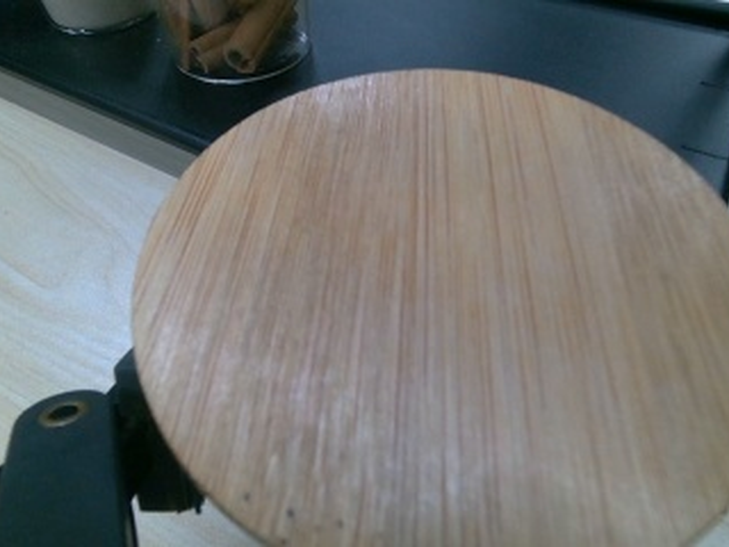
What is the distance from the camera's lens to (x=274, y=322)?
0.064 meters

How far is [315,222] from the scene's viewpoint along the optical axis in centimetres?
7.3

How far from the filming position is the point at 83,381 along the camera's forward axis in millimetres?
144

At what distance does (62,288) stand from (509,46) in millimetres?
212

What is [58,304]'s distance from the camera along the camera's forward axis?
0.161 metres

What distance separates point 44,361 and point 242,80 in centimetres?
13.4

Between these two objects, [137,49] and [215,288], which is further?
[137,49]

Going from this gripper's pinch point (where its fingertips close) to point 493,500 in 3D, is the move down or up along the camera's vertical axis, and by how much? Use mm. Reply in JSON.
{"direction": "down", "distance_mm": 17}

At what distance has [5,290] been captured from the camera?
16.5cm

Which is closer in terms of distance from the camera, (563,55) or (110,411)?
(110,411)

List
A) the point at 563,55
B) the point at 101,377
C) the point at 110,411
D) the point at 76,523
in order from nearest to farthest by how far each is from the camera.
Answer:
the point at 76,523
the point at 110,411
the point at 101,377
the point at 563,55

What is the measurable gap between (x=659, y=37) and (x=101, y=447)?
27.8 centimetres

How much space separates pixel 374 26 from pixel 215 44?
3.21 inches

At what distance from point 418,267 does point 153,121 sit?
0.529 ft

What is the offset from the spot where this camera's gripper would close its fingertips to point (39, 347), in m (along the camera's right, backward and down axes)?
(-0.109, -0.039, 0.016)

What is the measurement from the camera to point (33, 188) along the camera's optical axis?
19.4cm

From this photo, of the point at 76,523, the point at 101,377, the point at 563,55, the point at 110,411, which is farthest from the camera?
the point at 563,55

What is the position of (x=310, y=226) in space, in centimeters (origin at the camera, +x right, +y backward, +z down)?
(-0.8, -7.2, -0.7)

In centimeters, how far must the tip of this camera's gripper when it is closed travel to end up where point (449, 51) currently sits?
16.2

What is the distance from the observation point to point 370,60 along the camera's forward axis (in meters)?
0.224

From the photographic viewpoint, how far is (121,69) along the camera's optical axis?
0.731ft

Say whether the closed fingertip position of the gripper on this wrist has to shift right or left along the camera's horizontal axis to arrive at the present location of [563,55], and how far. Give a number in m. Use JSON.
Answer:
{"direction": "right", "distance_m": 0.082}

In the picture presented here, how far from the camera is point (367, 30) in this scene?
241 millimetres

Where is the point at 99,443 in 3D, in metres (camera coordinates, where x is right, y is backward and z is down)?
(-0.037, -0.068, 0.023)

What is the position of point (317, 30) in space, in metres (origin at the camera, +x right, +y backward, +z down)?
(-0.023, -0.241, -0.118)

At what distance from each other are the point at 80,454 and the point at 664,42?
278 millimetres

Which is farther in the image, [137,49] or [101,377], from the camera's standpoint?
[137,49]
